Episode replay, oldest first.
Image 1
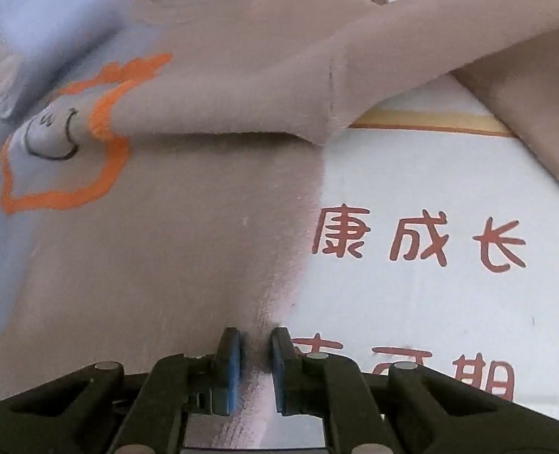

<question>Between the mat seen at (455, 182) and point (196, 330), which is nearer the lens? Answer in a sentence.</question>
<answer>Point (196, 330) is closer.</answer>
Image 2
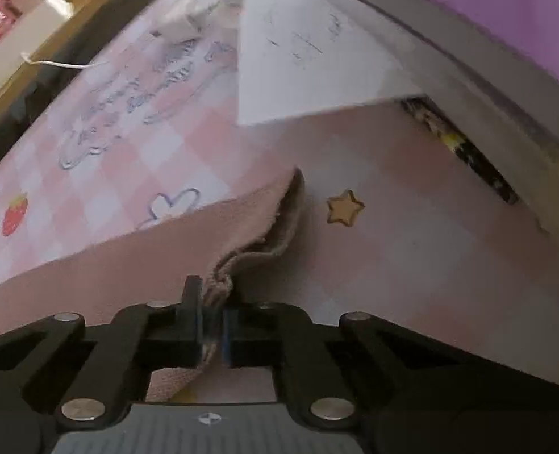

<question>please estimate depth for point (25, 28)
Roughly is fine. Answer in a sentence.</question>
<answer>It's 33 cm away.</answer>
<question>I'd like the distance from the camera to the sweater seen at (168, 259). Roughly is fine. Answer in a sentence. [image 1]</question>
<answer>The sweater seen at (168, 259) sits about 18 cm away.</answer>
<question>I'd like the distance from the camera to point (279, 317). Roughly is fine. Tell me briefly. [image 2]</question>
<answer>Looks like 9 cm.</answer>
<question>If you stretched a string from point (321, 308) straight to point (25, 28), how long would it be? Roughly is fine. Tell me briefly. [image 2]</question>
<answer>About 39 cm, straight-line.</answer>
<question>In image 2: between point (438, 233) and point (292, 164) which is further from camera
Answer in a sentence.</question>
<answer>That's point (292, 164).</answer>
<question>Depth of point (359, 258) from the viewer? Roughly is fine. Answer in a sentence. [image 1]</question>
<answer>The camera is 18 cm from point (359, 258).</answer>
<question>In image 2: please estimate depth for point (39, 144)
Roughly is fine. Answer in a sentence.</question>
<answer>The camera is 33 cm from point (39, 144).</answer>
